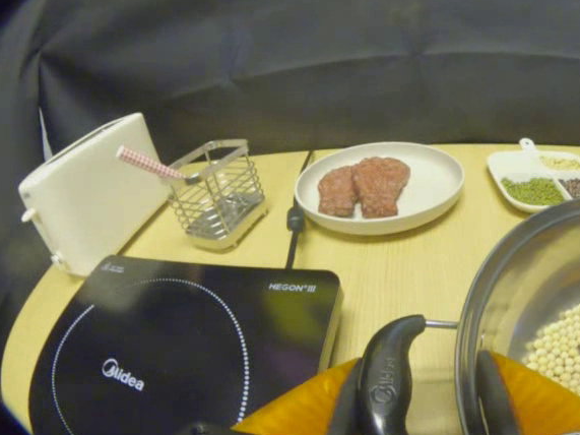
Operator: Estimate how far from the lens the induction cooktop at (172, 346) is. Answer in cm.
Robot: Around 20.7 cm
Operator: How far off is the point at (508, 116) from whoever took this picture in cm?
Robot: Around 42.3 cm
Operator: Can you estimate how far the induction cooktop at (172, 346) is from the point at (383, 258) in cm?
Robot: Around 21.8 cm
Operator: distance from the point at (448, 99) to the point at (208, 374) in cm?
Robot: Around 52.6 cm
